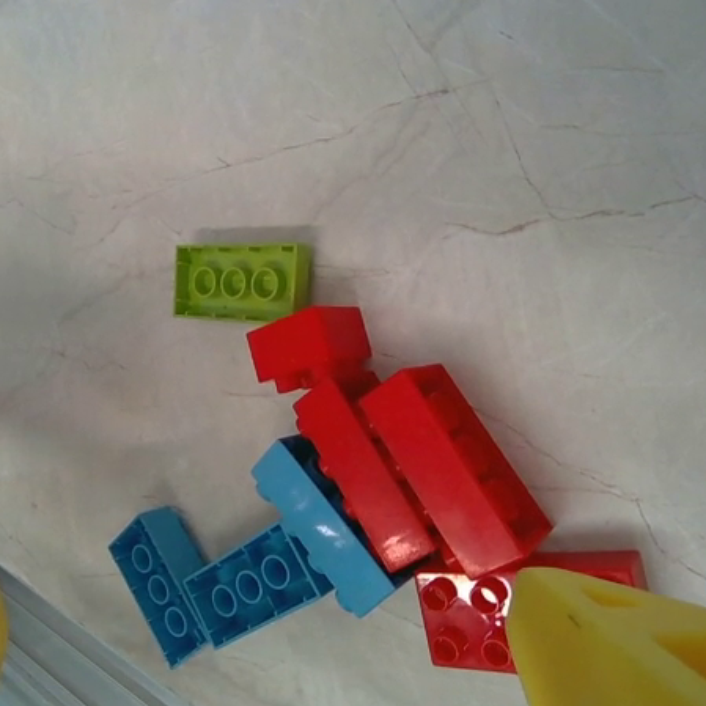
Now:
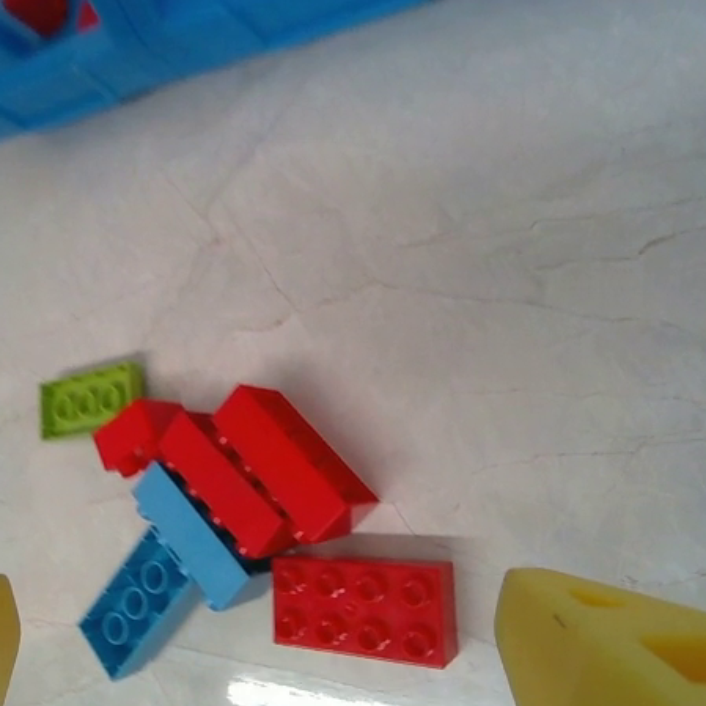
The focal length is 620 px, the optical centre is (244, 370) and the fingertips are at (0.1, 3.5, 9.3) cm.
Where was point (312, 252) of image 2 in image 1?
[596, 132]
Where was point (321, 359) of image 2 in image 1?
[574, 294]
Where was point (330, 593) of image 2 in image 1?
[495, 611]
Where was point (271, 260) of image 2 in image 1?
[525, 133]
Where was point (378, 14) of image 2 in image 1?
out of view
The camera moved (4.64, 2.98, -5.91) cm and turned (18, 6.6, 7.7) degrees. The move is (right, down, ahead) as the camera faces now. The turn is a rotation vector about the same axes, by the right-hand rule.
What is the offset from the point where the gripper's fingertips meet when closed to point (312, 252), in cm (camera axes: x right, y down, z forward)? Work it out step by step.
Same point in image 1: (596, 132)
Lens distortion: small
With the camera's turn undone = (596, 132) rotated by (-18, -6.6, -7.7) degrees = (468, 309)
Parallax in x = 468 - 312 = 156 px
Pixels from centre = 468 - 244 = 224 px
Depth = (focal length · move right - pixels from centre · move ahead) / parallax = (620 · 4.64 - 224 · (-5.91)) / 156 = (2876.8 - (-1323.84)) / 156 = 4200.64 / 156 = 26.9 cm
Right of the camera = (x - centre x) · depth / focal length = (312 - 244) · 26.9 / 620 = 3.0 cm
Down from the camera = (y - centre y) · depth / focal length = (252 - 370) · 26.9 / 620 = -5.1 cm
From the fingertips = (right, down, depth) - fingertips = (3.0, -5.1, 26.9) - (0.1, 3.5, 9.3) = (2.9, -8.6, 17.6) cm
Between the fingers? no
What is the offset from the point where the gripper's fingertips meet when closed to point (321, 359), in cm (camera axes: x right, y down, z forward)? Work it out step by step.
Same point in image 1: (574, 294)
Lens distortion: small
With the camera's turn undone = (574, 294) rotated by (-18, -6.6, -7.7) degrees = (488, 452)
Parallax in x = 488 - 321 = 167 px
Pixels from centre = 488 - 244 = 244 px
Depth = (focal length · move right - pixels from centre · move ahead) / parallax = (620 · 4.64 - 244 · (-5.91)) / 167 = (2876.8 - (-1442.04)) / 167 = 4318.84 / 167 = 25.9 cm
Right of the camera = (x - centre x) · depth / focal length = (321 - 244) · 25.9 / 620 = 3.2 cm
Down from the camera = (y - centre y) · depth / focal length = (359 - 370) · 25.9 / 620 = -0.5 cm
From the fingertips = (right, down, depth) - fingertips = (3.2, -0.5, 25.9) - (0.1, 3.5, 9.3) = (3.1, -4.0, 16.6) cm
Between the fingers? no
